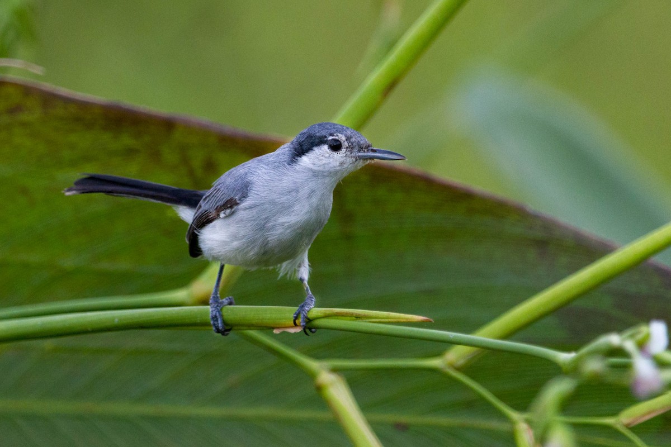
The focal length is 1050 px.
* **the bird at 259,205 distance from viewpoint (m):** 0.310
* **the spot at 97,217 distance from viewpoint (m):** 0.344
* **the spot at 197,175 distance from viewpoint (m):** 0.337
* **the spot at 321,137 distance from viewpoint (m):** 0.293
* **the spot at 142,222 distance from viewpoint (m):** 0.349
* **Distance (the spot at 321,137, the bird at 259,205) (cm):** 3.1
